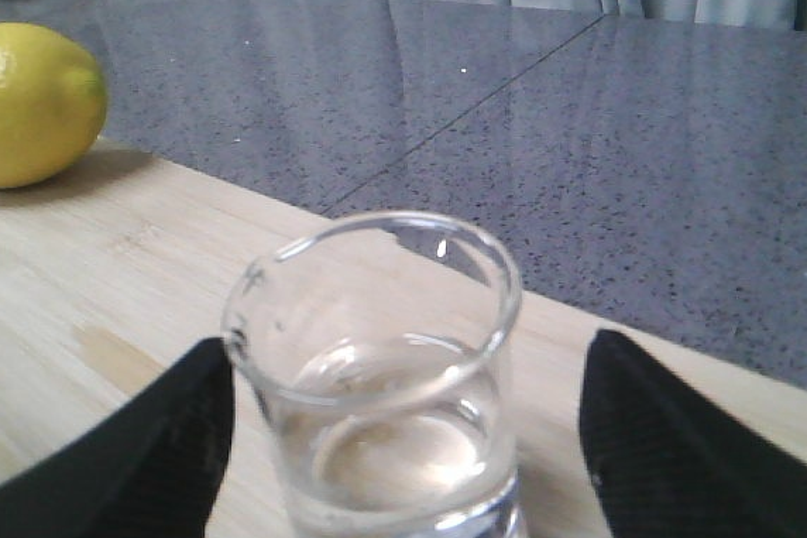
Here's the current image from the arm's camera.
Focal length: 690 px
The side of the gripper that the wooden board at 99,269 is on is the left.
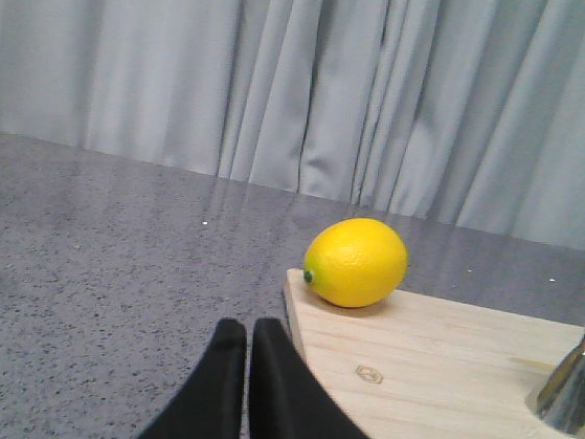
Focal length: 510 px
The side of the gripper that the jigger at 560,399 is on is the right.
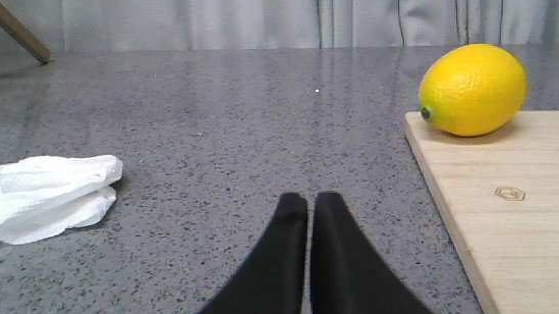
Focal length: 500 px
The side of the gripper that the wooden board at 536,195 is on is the right.
